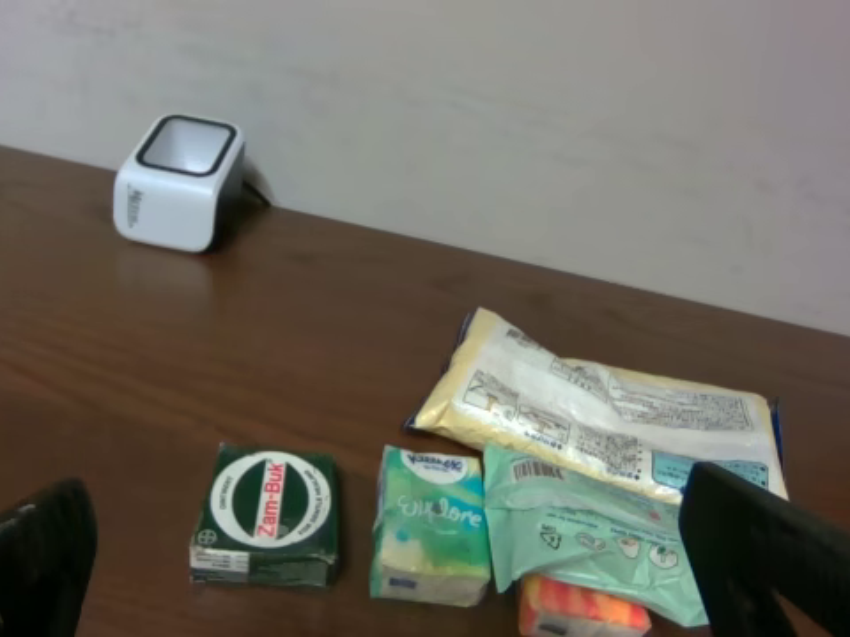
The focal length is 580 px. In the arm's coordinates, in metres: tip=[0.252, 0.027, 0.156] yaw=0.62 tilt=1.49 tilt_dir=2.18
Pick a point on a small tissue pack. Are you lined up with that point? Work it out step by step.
Small tissue pack: at (429, 524)
Where the gripper would land, going straight down: below the picture
Offset right in the picture ≈ 0.044 m
Offset up in the picture ≈ 0.117 m
Picture right, in the arm's axes = (cos(yaw), sin(yaw)) = (cos(0.62), sin(0.62)) = (0.814, 0.581)
Picture up, in the arm's axes = (-sin(yaw), cos(yaw)) = (-0.581, 0.814)
Move = offset right × picture right + offset up × picture up = 0.044 × (0.814, 0.581) + 0.117 × (-0.581, 0.814) = (-0.032, 0.121) m
Goal = tip + move = (0.252, 0.027) + (-0.032, 0.121) = (0.220, 0.148) m
Length of the move = √((-0.032)² + 0.121²) = 0.125 m
Lined up (within 0.02 m)? 0.125 ≥ 0.02, so no
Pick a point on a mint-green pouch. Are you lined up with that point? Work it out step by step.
Mint-green pouch: at (606, 529)
Where the gripper would land, going straight down: below the picture
Offset right in the picture ≈ 0.116 m
Offset up in the picture ≈ 0.104 m
Picture right, in the arm's axes = (cos(yaw), sin(yaw)) = (cos(0.62), sin(0.62)) = (0.814, 0.581)
Picture up, in the arm's axes = (-sin(yaw), cos(yaw)) = (-0.581, 0.814)
Move = offset right × picture right + offset up × picture up = 0.116 × (0.814, 0.581) + 0.104 × (-0.581, 0.814) = (0.034, 0.152) m
Goal = tip + move = (0.252, 0.027) + (0.034, 0.152) = (0.286, 0.179) m
Length of the move = √(0.034² + 0.152²) = 0.156 m
Lined up (within 0.02 m)? 0.156 ≥ 0.02, so no
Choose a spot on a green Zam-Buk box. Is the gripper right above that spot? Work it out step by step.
Green Zam-Buk box: at (266, 515)
Where the gripper would land, going straight down: below the picture
Offset right in the picture ≈ -0.030 m
Offset up in the picture ≈ 0.113 m
Picture right, in the arm's axes = (cos(yaw), sin(yaw)) = (cos(0.62), sin(0.62)) = (0.814, 0.581)
Picture up, in the arm's axes = (-sin(yaw), cos(yaw)) = (-0.581, 0.814)
Move = offset right × picture right + offset up × picture up = -0.030 × (0.814, 0.581) + 0.113 × (-0.581, 0.814) = (-0.090, 0.075) m
Goal = tip + move = (0.252, 0.027) + (-0.090, 0.075) = (0.162, 0.102) m
Length of the move = √((-0.090)² + 0.075²) = 0.117 m
Lined up (within 0.02 m)? 0.117 ≥ 0.02, so no
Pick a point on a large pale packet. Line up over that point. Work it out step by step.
Large pale packet: at (594, 407)
Where the gripper would land, going straight down: below the picture
Offset right in the picture ≈ 0.152 m
Offset up in the picture ≈ 0.213 m
Picture right, in the arm's axes = (cos(yaw), sin(yaw)) = (cos(0.62), sin(0.62)) = (0.814, 0.581)
Picture up, in the arm's axes = (-sin(yaw), cos(yaw)) = (-0.581, 0.814)
Move = offset right × picture right + offset up × picture up = 0.152 × (0.814, 0.581) + 0.213 × (-0.581, 0.814) = (0.000, 0.262) m
Goal = tip + move = (0.252, 0.027) + (0.000, 0.262) = (0.252, 0.289) m
Length of the move = √(0.000² + 0.262²) = 0.262 m
Already lined up (within 0.02 m)? 0.262 ≥ 0.02, so no
